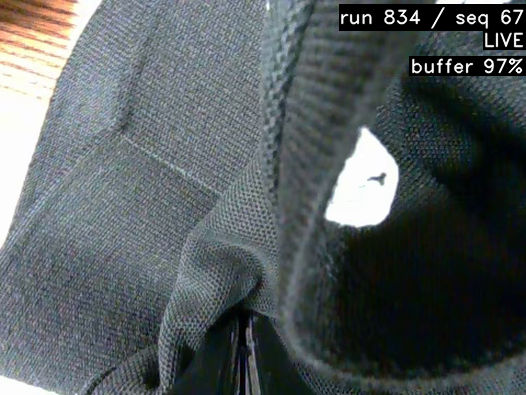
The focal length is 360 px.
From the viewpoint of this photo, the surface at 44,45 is 9.4 centimetres away.
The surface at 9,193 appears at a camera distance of 10.2 centimetres.
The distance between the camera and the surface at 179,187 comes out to 8.7 centimetres.
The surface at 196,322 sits 7.1 centimetres from the camera.
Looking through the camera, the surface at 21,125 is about 9.8 centimetres away.
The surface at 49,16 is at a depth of 9.2 centimetres.
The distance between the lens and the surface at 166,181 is 8.7 centimetres.
